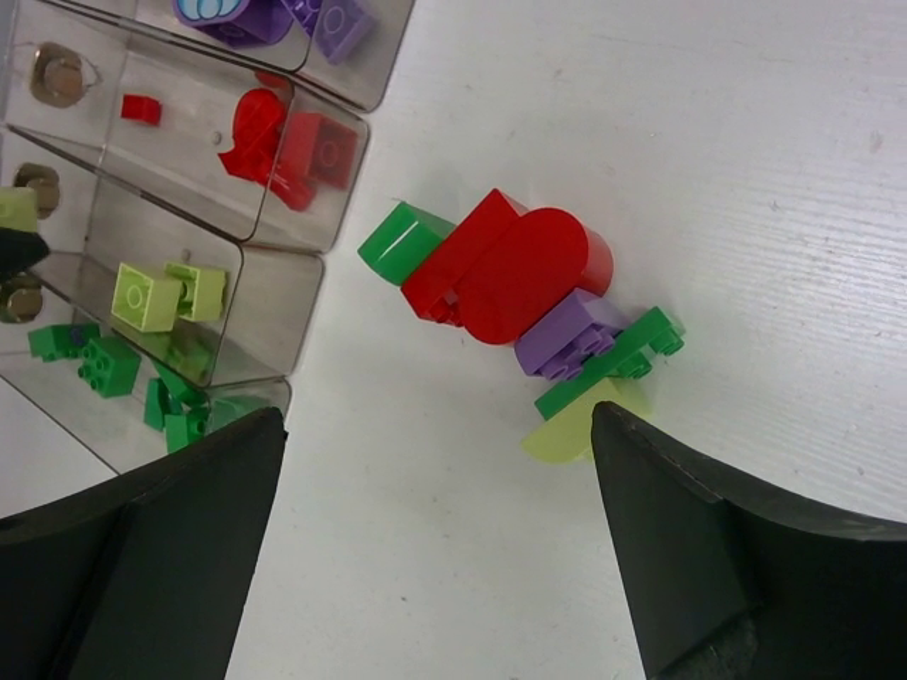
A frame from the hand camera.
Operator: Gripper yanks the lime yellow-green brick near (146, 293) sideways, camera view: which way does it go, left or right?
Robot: Right.
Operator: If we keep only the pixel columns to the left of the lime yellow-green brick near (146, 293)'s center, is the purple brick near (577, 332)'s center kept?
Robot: No.
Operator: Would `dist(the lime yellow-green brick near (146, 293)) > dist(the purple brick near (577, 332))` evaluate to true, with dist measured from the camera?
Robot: Yes.
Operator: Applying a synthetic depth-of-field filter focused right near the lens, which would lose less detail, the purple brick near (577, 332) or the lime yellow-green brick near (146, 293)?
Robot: The purple brick.
